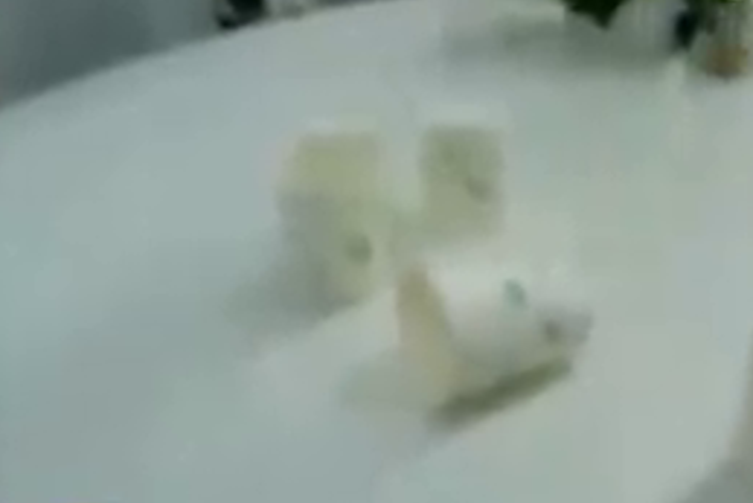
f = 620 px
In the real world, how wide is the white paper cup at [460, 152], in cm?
5.6 centimetres
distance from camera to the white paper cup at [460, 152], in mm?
405 millimetres
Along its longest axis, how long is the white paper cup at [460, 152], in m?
0.082 metres
